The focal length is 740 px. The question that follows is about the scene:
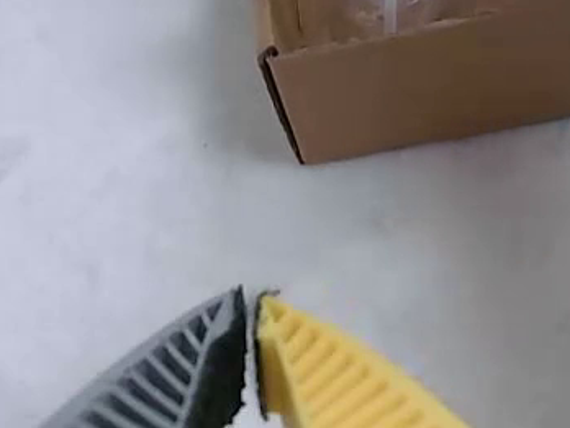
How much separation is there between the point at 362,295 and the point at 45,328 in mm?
105

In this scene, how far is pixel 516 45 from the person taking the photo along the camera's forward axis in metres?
0.22

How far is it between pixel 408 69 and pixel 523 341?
0.09m

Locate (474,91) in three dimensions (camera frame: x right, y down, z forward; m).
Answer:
(0.061, -0.040, 0.235)

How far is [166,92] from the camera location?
0.30 metres

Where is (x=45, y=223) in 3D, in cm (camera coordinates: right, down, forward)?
(-8.8, 0.3, 27.3)

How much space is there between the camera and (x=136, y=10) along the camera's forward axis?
0.33 meters

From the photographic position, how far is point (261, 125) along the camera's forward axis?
27.8 centimetres

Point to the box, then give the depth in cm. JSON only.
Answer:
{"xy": [539, 68], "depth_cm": 22.9}

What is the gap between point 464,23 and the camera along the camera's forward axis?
208mm

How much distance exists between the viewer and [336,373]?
4.47 inches

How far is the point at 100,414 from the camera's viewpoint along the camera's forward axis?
0.10 metres

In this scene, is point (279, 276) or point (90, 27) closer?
point (279, 276)

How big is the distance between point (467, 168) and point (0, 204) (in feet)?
0.57

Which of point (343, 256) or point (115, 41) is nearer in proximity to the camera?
point (343, 256)

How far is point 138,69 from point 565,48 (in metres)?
0.17

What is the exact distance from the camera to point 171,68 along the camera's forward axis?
30.3cm
